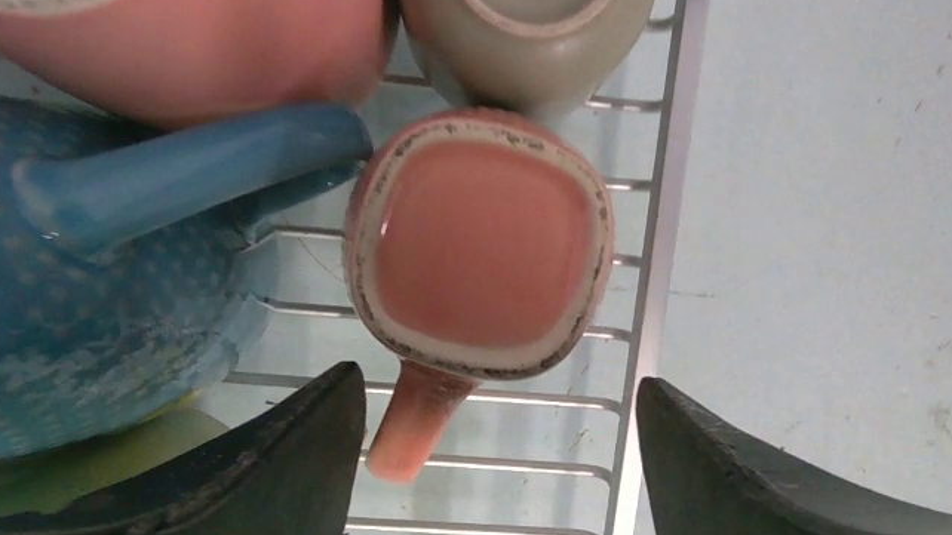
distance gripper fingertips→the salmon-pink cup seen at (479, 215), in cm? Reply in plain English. Straight-line range from the fingertips to the salmon-pink cup seen at (479, 215): 5.4 cm.
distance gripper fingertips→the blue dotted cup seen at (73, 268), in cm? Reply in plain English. Straight-line range from the fingertips to the blue dotted cup seen at (73, 268): 8.7 cm.
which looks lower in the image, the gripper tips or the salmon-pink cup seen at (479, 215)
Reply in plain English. In the image, the gripper tips appear lower than the salmon-pink cup seen at (479, 215).
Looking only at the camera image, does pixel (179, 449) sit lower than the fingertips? Yes.
